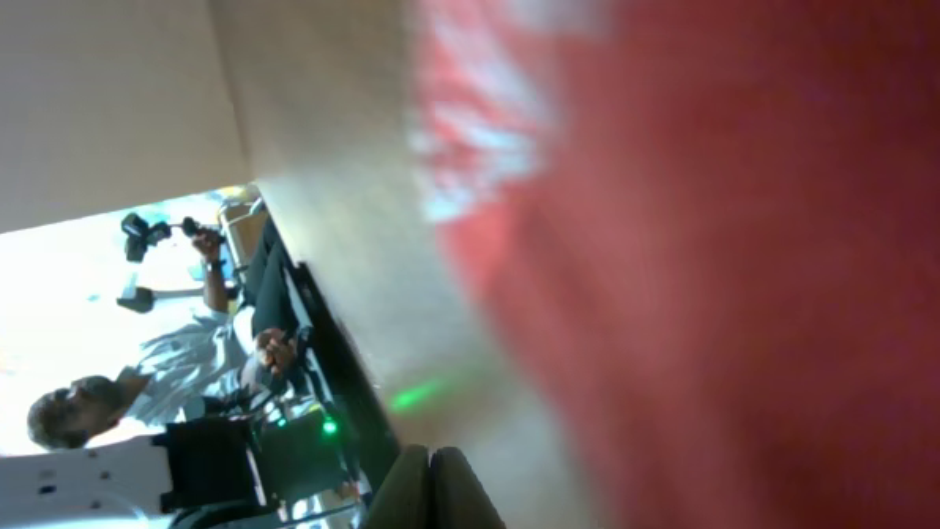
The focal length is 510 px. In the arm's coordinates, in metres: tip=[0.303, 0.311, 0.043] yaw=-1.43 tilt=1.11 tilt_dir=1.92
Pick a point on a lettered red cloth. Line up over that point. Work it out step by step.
Lettered red cloth: pixel (678, 147)
Where the gripper would land: (650, 374)
Gap right in the image ≈ -0.008 m (measured in the arm's xy plane; from this camera angle, the point appears right of the landing spot)
Gap up in the image ≈ 0.051 m
Image right, in the arm's axes = (cos(yaw), sin(yaw)) = (cos(-1.43), sin(-1.43)) = (0.140, -0.990)
Image up, in the arm's axes = (-sin(yaw), cos(yaw)) = (0.990, 0.140)
Move = gap right * image right + gap up * image up = -0.008 * (0.140, -0.990) + 0.051 * (0.990, 0.140) = (0.049, 0.015) m
Target = tip + move = (0.303, 0.311) + (0.049, 0.015) = (0.352, 0.326) m
Length of the move = sqrt(0.049^2 + 0.015^2) = 0.051 m
Lined up before moving (within 0.02 m)? 0.051 >= 0.02, so no
